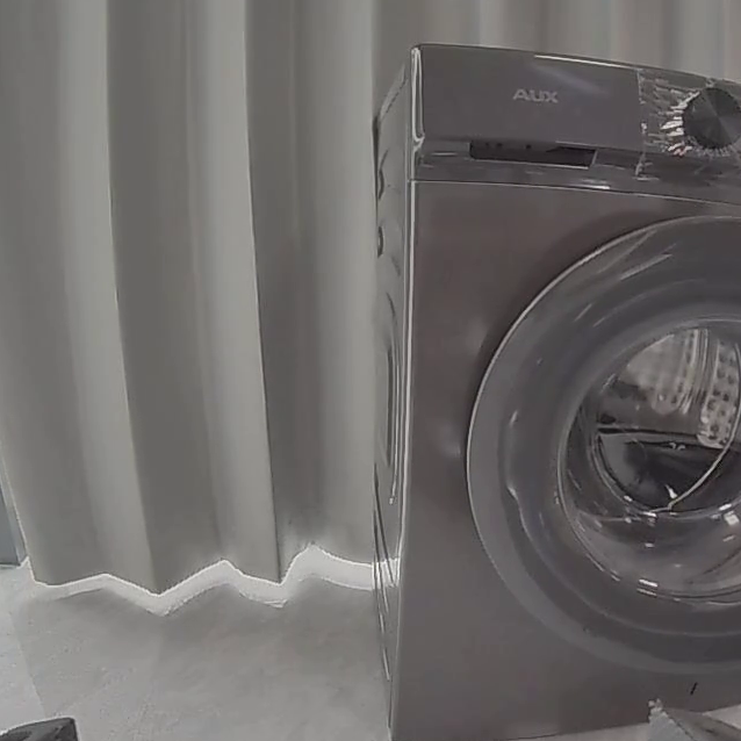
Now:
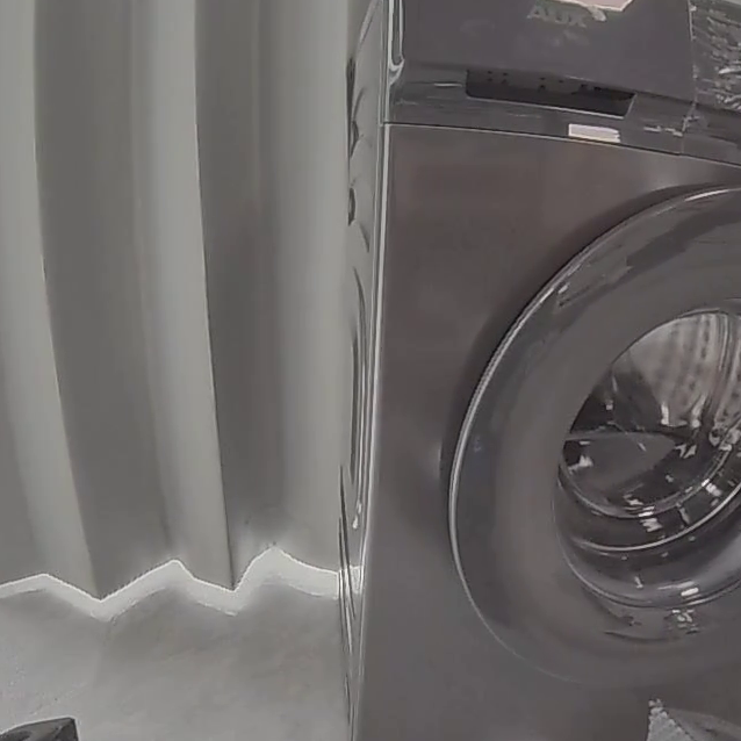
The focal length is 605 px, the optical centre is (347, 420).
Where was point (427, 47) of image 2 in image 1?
[441, 124]
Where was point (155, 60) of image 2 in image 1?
[211, 121]
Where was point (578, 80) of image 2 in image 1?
[555, 142]
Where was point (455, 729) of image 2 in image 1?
[480, 676]
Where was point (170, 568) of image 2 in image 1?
[220, 567]
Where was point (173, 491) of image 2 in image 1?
[225, 496]
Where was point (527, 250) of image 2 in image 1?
[520, 271]
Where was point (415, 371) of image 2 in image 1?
[438, 365]
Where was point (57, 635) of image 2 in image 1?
[119, 625]
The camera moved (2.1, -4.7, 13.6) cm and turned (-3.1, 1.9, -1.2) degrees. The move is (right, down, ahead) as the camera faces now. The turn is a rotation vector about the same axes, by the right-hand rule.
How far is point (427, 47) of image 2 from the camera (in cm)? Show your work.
Match in image 1: (441, 124)
Lens distortion: too large to triangulate
Depth ≈ 34.4 cm
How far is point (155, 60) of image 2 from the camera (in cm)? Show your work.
Match in image 1: (211, 121)
Lens distortion: too large to triangulate
Depth ≈ 68.3 cm
